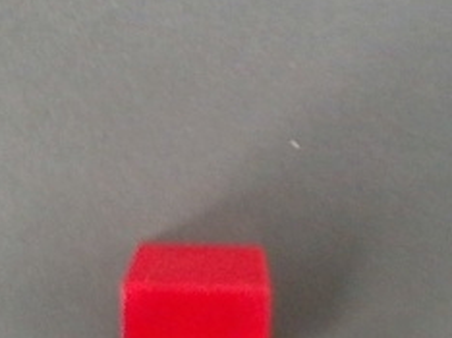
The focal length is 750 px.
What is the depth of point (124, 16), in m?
0.191
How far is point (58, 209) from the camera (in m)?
0.203
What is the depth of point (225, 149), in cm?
19.8
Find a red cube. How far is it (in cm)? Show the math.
Position in the image: (194, 298)
Opposite edges: (123, 331), (268, 334)
Span in the image = √((268 - 123)² + (334 - 331)²) = 145 px
Actual span ≈ 3.1 cm
Depth = focal length × actual span / span in the image = 750 × 3.1 / 145 = 16.0 cm
